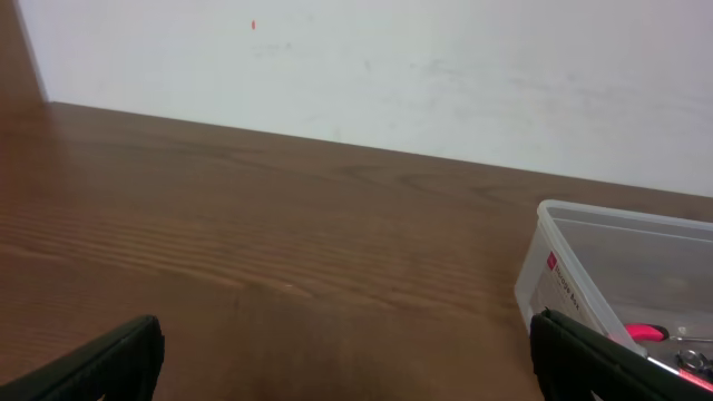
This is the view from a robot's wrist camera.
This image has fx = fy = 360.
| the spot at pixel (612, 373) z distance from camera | 6.5 centimeters |
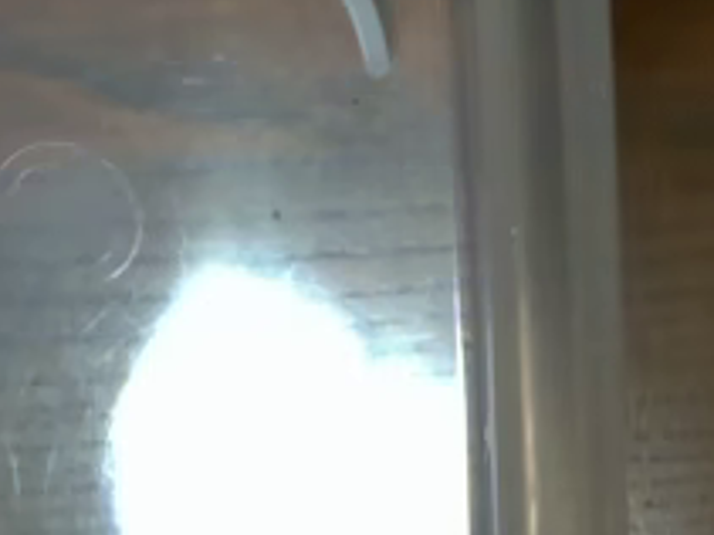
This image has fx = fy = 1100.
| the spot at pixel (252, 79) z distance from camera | 15.1 centimeters |
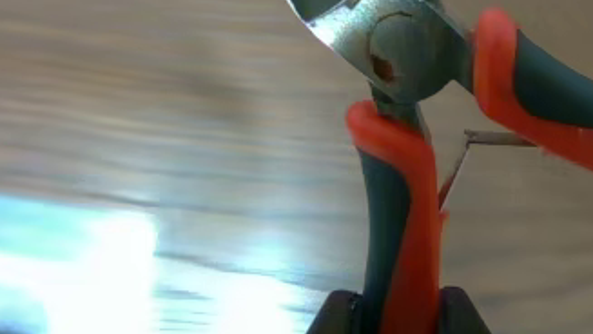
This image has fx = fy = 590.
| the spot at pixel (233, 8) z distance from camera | 28.4 centimeters |
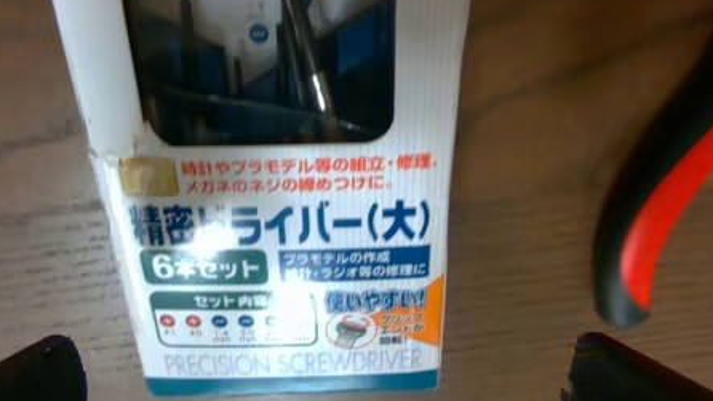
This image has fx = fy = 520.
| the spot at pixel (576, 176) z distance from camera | 13.5 centimeters |
